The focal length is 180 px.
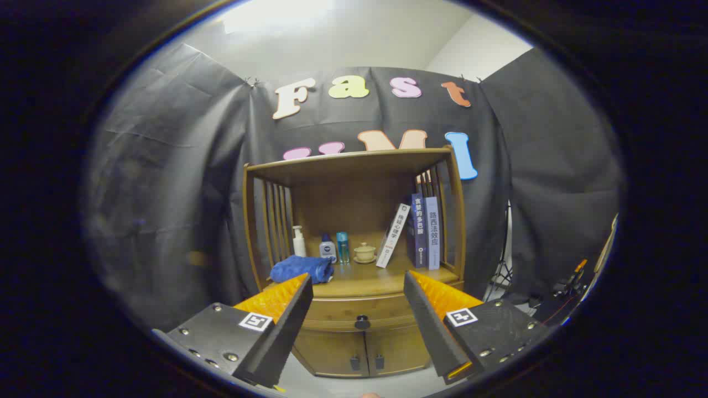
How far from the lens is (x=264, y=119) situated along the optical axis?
0.88 meters

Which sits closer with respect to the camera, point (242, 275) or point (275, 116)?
point (242, 275)

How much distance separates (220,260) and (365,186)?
795mm

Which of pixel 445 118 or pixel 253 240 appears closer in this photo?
pixel 253 240

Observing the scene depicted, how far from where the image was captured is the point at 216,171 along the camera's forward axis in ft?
2.14

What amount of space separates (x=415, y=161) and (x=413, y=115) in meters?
0.60

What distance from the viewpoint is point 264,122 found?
2.866 ft

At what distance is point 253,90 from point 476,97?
5.569 feet

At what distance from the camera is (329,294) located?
39.8 cm

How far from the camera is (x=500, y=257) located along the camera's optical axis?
88.5 cm

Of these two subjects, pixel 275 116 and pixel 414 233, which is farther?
pixel 275 116

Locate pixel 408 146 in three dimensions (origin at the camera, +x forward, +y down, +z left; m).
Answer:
(0.840, -0.344, -0.253)

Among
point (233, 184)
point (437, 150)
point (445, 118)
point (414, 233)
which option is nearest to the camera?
point (437, 150)

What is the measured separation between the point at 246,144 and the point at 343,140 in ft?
1.80

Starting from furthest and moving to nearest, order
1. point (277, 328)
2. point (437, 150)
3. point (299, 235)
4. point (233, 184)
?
1. point (233, 184)
2. point (299, 235)
3. point (437, 150)
4. point (277, 328)

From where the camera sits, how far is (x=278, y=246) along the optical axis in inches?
21.72

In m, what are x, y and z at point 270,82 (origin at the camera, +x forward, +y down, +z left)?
(0.920, -1.080, 0.665)

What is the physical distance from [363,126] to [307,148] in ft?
1.04

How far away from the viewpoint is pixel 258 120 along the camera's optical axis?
863mm

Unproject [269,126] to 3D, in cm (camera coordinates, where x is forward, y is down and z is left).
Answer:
(87.3, -53.5, 52.1)

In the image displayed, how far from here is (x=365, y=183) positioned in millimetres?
764

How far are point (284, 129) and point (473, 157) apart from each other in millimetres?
1083

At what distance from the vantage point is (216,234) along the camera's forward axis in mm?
643
